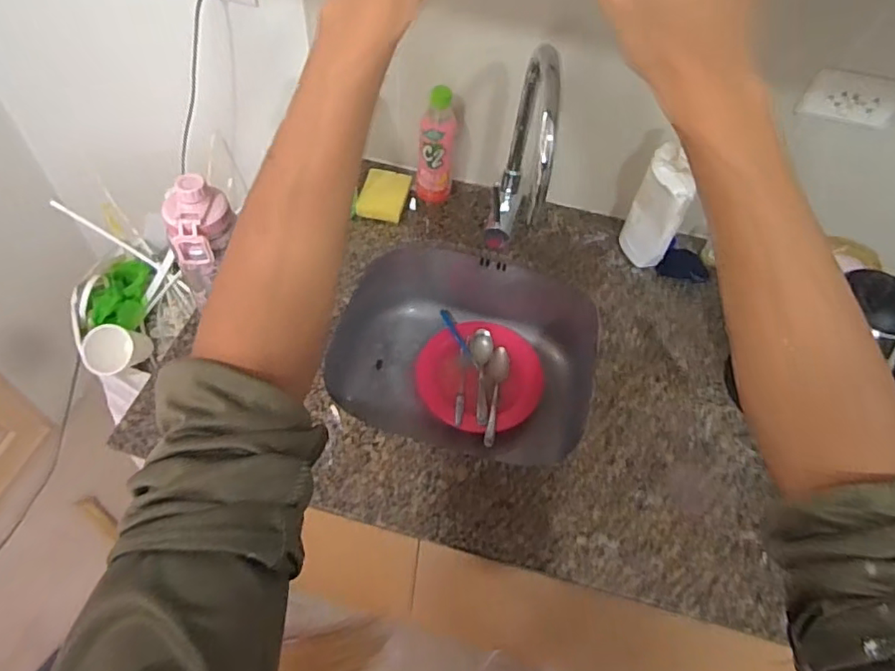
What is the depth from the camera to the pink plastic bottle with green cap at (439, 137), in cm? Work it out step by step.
Edges: (443, 85), (430, 205)
Real size across the line of sight ≈ 19.9 cm
Apparent size = √((443 − 430)² + (205 − 85)²) = 121 px
Focal length ≈ 580 px
Distance from the camera = focal length × real size / apparent size = 580 × 19.9 / 121 = 95.4 cm
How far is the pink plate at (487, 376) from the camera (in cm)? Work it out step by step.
Edges: (415, 383), (544, 383)
Real size across the line of sight ≈ 23.2 cm
Apparent size = 544 − 415 = 129 px
Distance from the camera = focal length × real size / apparent size = 580 × 23.2 / 129 = 104.3 cm
